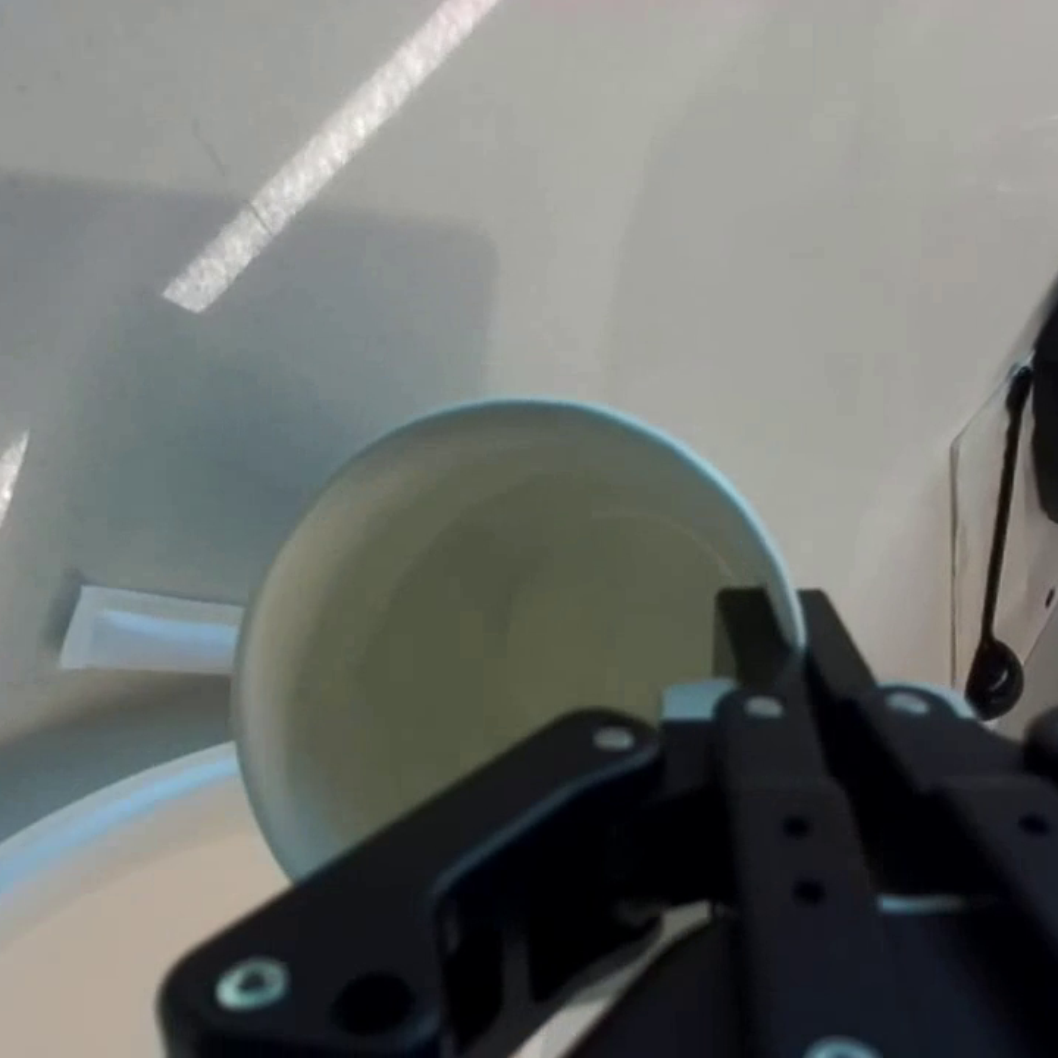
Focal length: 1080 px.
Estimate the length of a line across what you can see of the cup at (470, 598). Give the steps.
Physical size ≈ 8.6 cm
Edges: (233, 704), (729, 484)
Apparent size = sqrt((729 - 233)^2 + (704 - 484)^2) = 543 px
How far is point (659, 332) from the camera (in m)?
0.28
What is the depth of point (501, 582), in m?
0.20
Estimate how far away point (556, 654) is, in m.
0.20
